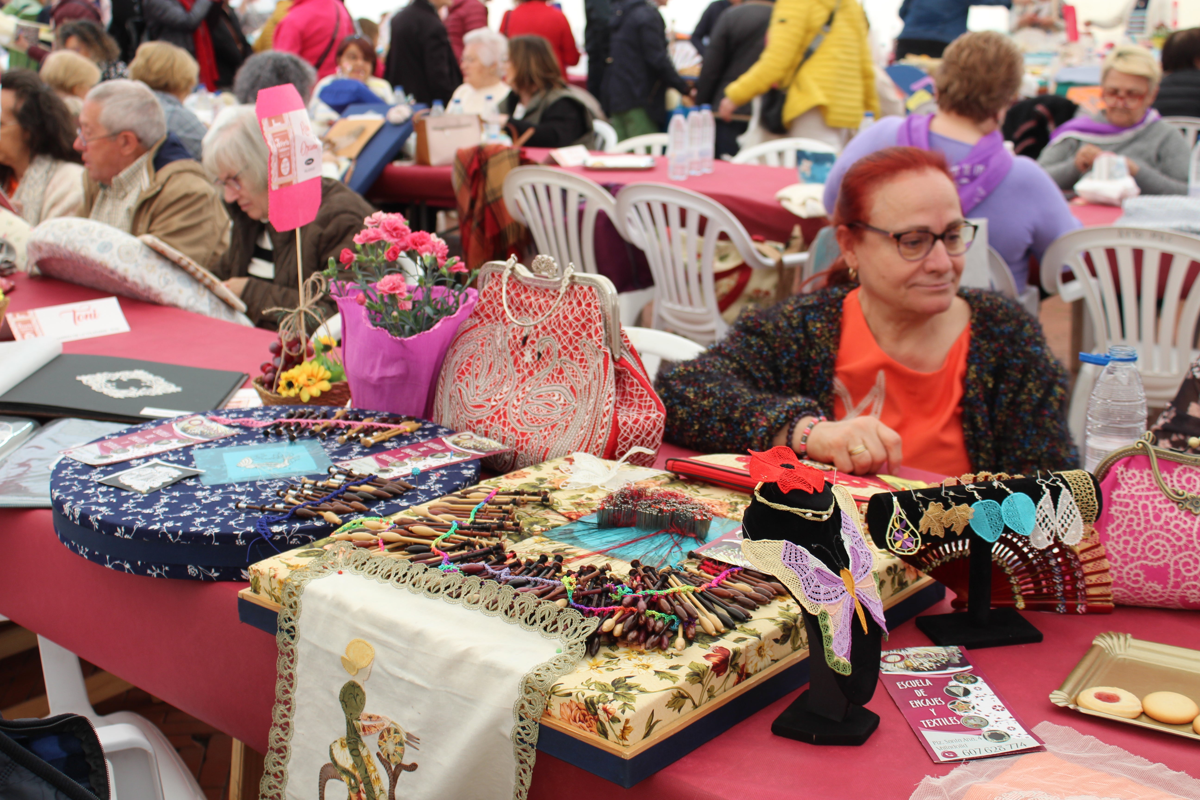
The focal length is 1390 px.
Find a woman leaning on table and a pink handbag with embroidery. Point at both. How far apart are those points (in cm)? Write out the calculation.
Woman leaning on table: at (886, 349), depth ≈ 192.1 cm
Pink handbag with embroidery: at (548, 368), depth ≈ 166.7 cm
Difference in the image plane ≈ 45.9 cm
Depth difference = 192.1 - 166.7 = 25.4 cm
Total distance = √(difference in the image plane² + depth difference²) = √(45.9² + 25.4²) = 52.5 cm
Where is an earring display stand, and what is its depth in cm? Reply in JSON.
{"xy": [979, 559], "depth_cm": 133.2}
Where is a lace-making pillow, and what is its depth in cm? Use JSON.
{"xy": [121, 268], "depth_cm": 247.2}
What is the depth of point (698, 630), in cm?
122.4
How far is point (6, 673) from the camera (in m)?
2.292
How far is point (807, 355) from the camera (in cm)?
195.4
